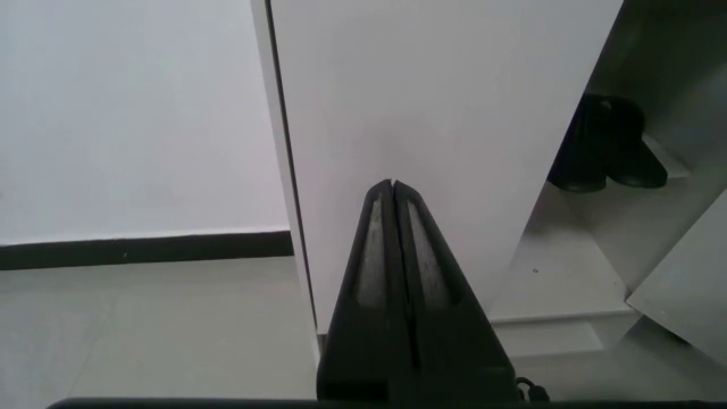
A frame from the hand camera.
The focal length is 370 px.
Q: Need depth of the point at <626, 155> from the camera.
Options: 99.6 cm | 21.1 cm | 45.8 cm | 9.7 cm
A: 45.8 cm
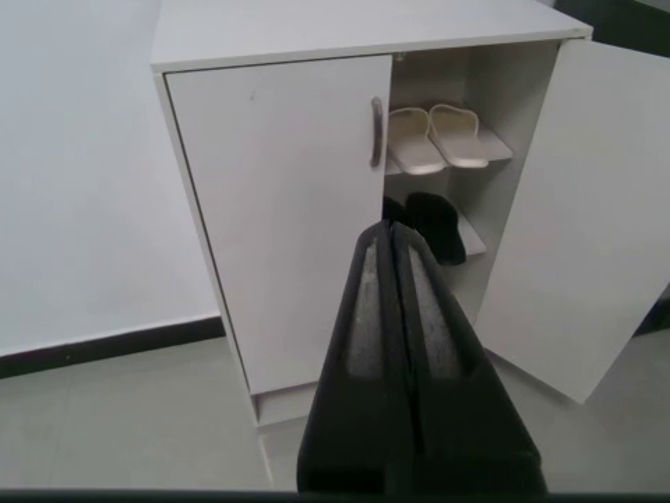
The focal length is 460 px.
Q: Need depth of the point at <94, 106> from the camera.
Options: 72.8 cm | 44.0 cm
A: 72.8 cm
